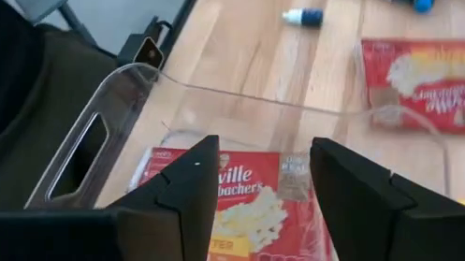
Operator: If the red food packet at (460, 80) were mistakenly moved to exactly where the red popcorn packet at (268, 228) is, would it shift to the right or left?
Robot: Left.
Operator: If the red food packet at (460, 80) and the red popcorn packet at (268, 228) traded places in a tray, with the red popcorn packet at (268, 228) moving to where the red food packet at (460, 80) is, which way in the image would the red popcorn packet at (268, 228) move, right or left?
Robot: Right.
